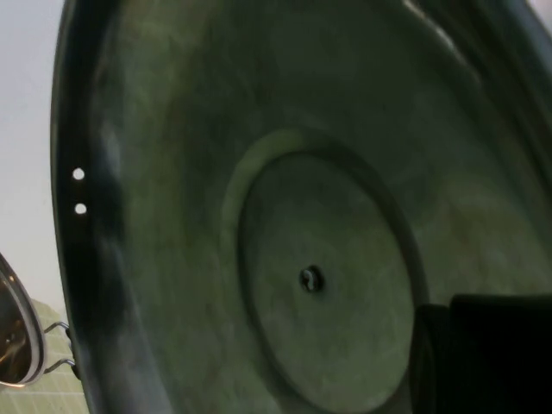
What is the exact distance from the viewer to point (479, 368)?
0.09 metres

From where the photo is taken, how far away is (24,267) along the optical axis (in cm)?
85.0

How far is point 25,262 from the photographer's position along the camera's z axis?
84.2 centimetres

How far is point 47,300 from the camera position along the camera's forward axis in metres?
0.91

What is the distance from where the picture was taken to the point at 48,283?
3.000 ft

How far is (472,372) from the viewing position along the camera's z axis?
8.4cm

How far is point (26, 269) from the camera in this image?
0.85m

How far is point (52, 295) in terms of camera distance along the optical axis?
0.93 meters

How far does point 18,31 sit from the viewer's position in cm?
55.8
